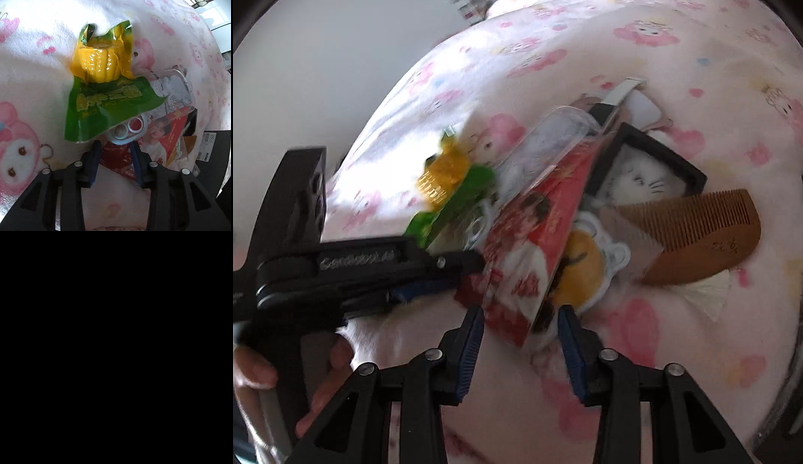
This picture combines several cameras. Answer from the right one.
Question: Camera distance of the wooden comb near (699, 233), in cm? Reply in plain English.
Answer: The wooden comb near (699, 233) is at a depth of 10.5 centimetres.

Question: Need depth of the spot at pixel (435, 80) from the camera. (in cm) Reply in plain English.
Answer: The spot at pixel (435, 80) is at a depth of 36.2 centimetres.

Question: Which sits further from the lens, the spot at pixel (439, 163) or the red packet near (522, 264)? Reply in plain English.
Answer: Checking the red packet near (522, 264) against the spot at pixel (439, 163), the farther from the camera turns out to be the spot at pixel (439, 163).

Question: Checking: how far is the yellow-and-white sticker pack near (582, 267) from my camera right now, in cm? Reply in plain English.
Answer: The range from the camera to the yellow-and-white sticker pack near (582, 267) is 11.6 centimetres.

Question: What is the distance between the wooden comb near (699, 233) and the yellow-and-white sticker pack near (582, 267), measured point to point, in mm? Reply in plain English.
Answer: A string stretched from the wooden comb near (699, 233) to the yellow-and-white sticker pack near (582, 267) would measure 76 millimetres.

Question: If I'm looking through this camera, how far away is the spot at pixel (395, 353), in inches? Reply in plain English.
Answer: The spot at pixel (395, 353) has a depth from the camera of 5.6 inches.

